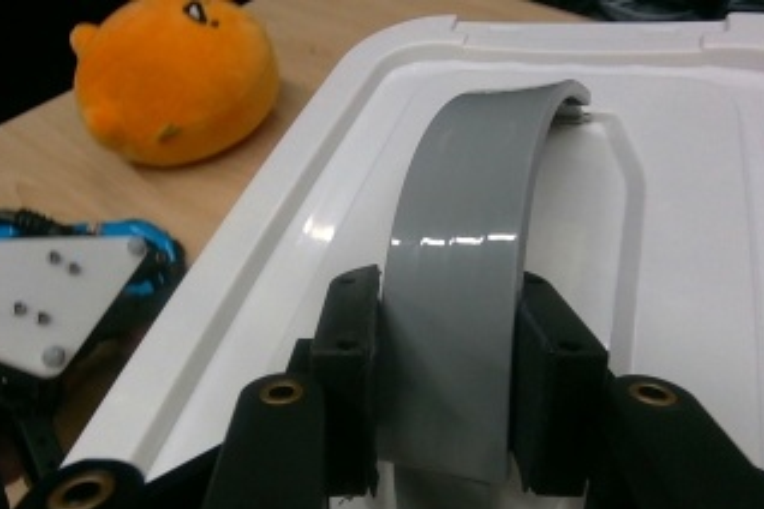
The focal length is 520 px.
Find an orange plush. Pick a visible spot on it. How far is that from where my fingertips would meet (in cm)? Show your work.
Where the fingertips would meet: at (424, 318), depth: about 11.2 cm
Orange plush: at (176, 68), depth: about 34.6 cm
Ahead = object depth - fingertip depth = 34.6 - 11.2 = 23.4 cm
Right of the fingertips: about -14.7 cm
Down from the fingertips: about -15.3 cm
Straight-line distance = sqrt(ahead^2 + right^2 + down^2) = sqrt(23.4^2 + (-14.7)^2 + (-15.3)^2) = 31.6 cm
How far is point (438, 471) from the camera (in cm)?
8.8
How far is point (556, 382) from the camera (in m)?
0.069
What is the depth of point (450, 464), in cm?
8.7
